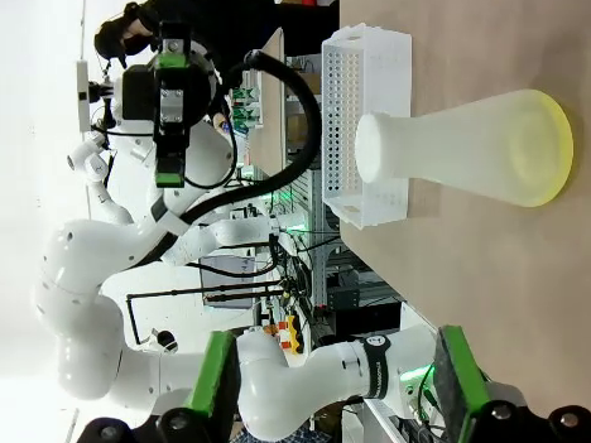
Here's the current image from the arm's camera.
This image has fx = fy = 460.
Prompt: I need to know which is nearer the camera, pixel column 23, row 28 or pixel column 551, row 389.
Response: pixel column 551, row 389

Prompt: I need to know which is nearer the camera, pixel column 5, row 28 or pixel column 375, row 141.
Response: pixel column 375, row 141

Prompt: I need to know which is nearer the camera, pixel column 379, row 359 or pixel column 9, row 374.
Response: pixel column 379, row 359

